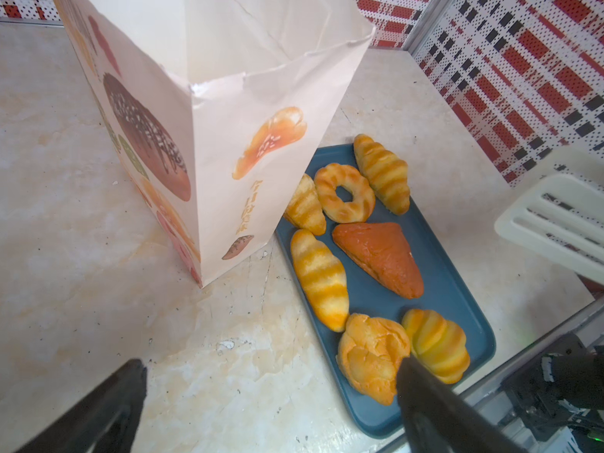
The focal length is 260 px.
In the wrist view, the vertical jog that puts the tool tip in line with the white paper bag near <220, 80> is 90 mm up.
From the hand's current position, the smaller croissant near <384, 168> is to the right.
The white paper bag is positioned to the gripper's left.
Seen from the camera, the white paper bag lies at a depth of 92 mm.
